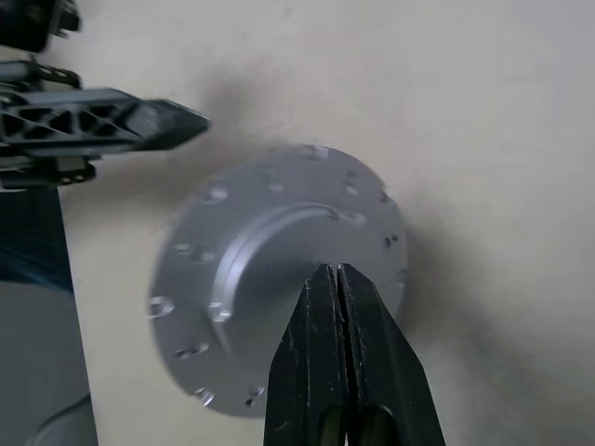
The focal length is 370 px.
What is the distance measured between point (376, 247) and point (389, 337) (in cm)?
4.8

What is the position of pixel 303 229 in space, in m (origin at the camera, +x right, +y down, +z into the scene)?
(0.003, 0.002, 0.099)

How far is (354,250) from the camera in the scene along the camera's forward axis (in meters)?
0.109

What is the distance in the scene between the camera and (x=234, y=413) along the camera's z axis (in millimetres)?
104

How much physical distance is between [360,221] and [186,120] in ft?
0.409

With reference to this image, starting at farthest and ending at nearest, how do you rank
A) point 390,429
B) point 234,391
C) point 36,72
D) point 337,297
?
point 36,72 > point 234,391 > point 337,297 > point 390,429

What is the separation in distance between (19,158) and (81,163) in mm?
28

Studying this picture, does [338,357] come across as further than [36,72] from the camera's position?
No

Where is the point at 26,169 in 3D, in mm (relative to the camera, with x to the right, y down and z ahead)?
(-136, -26, 183)

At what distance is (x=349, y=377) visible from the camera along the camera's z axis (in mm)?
66

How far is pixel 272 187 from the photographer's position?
0.330 ft

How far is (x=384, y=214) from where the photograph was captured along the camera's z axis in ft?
0.390

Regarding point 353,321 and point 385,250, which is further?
point 385,250

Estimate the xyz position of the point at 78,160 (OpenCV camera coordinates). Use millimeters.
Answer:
(-116, -33, 196)

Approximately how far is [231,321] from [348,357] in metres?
0.037

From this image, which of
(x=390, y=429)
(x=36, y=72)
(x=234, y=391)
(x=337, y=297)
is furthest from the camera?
(x=36, y=72)

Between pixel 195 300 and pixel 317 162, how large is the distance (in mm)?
51

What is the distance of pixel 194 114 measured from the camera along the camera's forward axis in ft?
0.640

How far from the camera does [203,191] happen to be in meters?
0.094

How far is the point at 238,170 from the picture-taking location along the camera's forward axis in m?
0.096

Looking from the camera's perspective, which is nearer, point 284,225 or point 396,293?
point 284,225

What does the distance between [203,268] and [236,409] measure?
4.3 cm

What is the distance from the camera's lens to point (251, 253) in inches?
3.72
